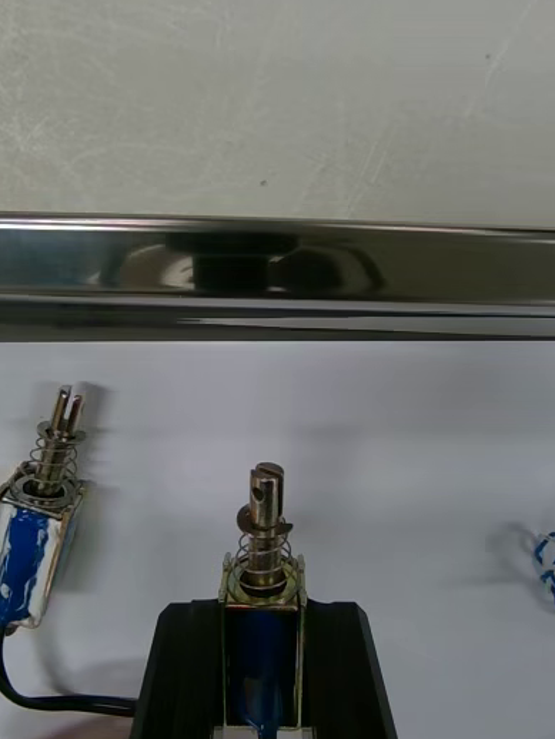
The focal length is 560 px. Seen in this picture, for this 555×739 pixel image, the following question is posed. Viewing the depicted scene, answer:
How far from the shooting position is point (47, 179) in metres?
0.11

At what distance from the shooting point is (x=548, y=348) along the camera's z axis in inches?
4.93

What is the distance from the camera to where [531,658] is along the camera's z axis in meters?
0.15

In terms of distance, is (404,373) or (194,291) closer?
(194,291)

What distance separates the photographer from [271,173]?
109 millimetres

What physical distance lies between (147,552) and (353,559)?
49 millimetres

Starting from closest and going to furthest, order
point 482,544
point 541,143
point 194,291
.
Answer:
point 194,291
point 541,143
point 482,544

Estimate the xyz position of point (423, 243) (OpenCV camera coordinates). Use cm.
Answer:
(2.3, -2.0, 8.8)

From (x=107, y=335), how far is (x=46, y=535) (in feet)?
0.14

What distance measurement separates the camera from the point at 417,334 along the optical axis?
12.1 centimetres

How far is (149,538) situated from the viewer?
13.0 cm

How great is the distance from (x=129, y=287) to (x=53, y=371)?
0.135 feet

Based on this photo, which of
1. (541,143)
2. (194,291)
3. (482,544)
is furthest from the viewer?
(482,544)

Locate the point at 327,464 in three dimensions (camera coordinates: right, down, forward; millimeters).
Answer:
(11, 22, 128)

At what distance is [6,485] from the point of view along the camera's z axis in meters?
0.11

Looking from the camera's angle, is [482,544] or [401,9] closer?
[401,9]

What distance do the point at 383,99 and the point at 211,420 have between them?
7.4 centimetres

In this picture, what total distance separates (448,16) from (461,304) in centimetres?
5.8

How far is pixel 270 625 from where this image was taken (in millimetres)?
97

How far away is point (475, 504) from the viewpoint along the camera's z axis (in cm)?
13.5

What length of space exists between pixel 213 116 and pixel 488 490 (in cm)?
10.3

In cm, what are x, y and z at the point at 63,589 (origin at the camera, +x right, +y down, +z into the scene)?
(-5.1, 5.2, 13.2)

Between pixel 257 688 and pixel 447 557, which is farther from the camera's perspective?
pixel 447 557
